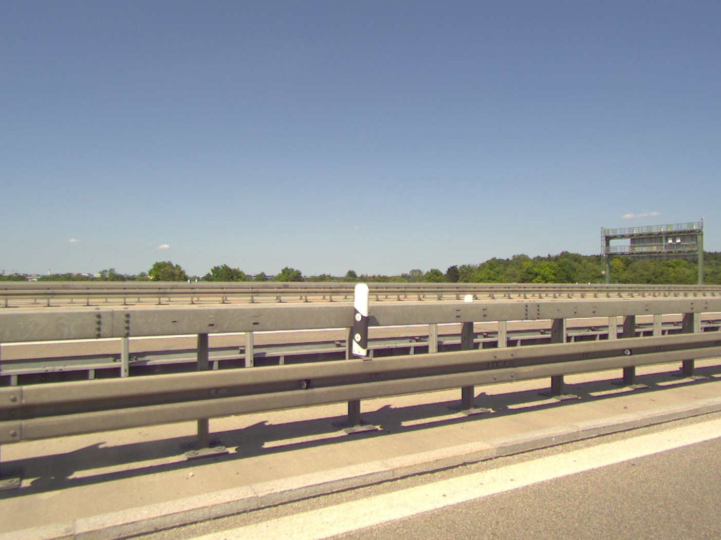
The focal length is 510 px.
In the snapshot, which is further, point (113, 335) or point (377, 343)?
point (377, 343)

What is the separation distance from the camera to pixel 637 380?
6552 mm

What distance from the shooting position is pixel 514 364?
497 centimetres

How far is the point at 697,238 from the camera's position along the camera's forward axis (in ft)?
259

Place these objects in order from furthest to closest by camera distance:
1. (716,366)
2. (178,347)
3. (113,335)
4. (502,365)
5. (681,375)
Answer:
(716,366) → (681,375) → (178,347) → (502,365) → (113,335)

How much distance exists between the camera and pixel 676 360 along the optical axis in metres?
7.31

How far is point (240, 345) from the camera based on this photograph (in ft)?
18.3

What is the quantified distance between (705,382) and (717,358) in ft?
7.29

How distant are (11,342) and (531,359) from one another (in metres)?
4.42

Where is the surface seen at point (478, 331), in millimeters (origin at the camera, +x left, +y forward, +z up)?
(-1852, 8155, -938)

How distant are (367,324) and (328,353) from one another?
239cm

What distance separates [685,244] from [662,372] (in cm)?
8496

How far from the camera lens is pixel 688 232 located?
264ft

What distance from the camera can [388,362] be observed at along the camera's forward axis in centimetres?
937

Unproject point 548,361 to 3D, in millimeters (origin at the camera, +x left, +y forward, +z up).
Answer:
(-1878, 5216, -887)

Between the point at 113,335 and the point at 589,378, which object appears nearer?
the point at 113,335

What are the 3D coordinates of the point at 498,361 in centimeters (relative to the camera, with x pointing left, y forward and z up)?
(-130, 492, -84)

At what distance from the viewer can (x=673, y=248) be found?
3198 inches

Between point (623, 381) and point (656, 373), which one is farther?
point (656, 373)

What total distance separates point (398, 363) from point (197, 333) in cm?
608

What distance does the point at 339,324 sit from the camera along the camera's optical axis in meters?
4.18

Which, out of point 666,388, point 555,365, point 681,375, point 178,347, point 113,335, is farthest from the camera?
point 681,375

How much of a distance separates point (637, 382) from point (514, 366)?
246 centimetres
